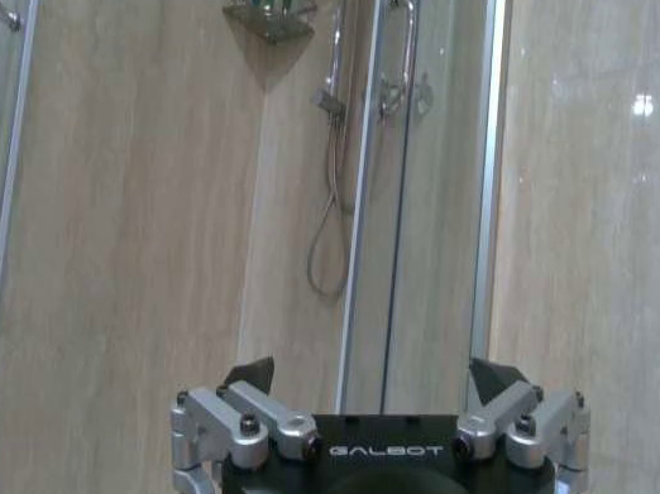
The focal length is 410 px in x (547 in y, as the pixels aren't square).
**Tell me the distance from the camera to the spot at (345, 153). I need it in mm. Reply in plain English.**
I'd estimate 1244 mm.

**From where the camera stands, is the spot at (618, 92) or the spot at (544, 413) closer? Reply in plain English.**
It's the spot at (544, 413).

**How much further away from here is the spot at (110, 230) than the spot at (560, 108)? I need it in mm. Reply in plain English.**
273 mm more distance.

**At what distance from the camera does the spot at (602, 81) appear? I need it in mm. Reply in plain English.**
Its depth is about 839 mm.

